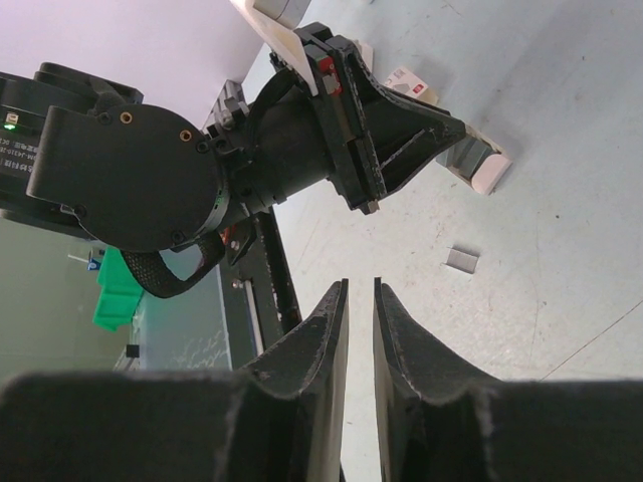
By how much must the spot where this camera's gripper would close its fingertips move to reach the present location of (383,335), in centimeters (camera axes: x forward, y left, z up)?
(-5.5, 0.0, -0.4)

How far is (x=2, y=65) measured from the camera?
74.7 centimetres

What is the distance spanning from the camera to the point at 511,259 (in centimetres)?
27.2

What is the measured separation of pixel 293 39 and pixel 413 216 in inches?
7.46

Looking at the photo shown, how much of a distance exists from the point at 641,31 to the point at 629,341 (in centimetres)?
17.8

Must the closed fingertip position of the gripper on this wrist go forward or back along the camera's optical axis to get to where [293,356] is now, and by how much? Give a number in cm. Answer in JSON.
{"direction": "back", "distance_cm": 6.4}

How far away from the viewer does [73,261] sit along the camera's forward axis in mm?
1509

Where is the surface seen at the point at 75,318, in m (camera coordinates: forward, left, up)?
(1.603, 0.857, -0.273)

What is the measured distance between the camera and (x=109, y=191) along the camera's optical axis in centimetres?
16.9

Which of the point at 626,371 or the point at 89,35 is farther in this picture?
the point at 89,35

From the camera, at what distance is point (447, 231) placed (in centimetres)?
32.2

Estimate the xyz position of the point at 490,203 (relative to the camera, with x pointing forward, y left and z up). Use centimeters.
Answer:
(29.5, -11.9, 2.7)

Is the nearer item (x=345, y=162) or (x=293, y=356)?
(x=293, y=356)

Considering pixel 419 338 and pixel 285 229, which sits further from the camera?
pixel 285 229

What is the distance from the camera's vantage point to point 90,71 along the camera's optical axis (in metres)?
0.784

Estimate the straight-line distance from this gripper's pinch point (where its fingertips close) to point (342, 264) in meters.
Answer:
0.275

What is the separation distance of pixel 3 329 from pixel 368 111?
1710mm

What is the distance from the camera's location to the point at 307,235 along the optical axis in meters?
0.488

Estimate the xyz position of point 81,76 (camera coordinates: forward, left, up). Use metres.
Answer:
(0.243, 0.127, 0.088)

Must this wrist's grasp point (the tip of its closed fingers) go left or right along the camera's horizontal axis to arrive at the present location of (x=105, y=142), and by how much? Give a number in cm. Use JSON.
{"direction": "left", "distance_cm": 9.3}

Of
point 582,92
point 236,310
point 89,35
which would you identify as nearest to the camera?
point 582,92

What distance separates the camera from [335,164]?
0.246 meters

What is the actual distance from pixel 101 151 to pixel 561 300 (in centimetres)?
24.1

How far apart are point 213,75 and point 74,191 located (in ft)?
2.425

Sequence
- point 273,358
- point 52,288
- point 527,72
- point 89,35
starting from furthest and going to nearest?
point 52,288 → point 89,35 → point 527,72 → point 273,358

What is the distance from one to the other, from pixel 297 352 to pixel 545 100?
27.0cm

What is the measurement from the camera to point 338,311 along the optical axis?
0.111 meters
